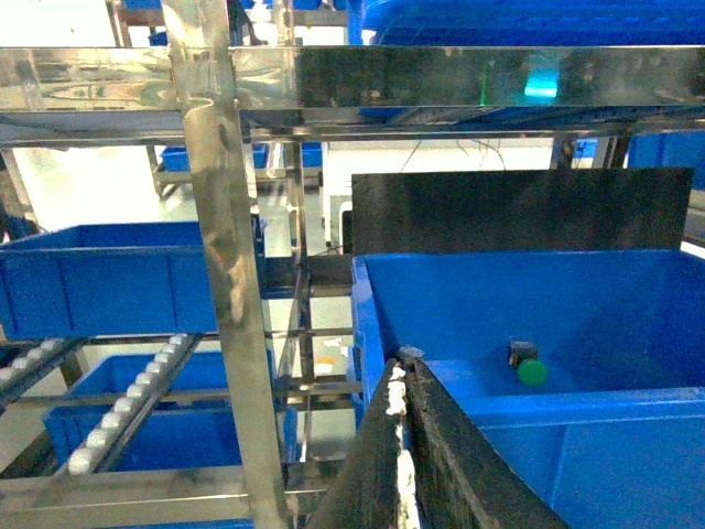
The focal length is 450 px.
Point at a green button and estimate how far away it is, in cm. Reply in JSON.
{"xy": [532, 371], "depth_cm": 58.4}
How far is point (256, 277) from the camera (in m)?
0.33
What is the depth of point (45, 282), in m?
0.77
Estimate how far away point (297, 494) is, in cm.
50.1
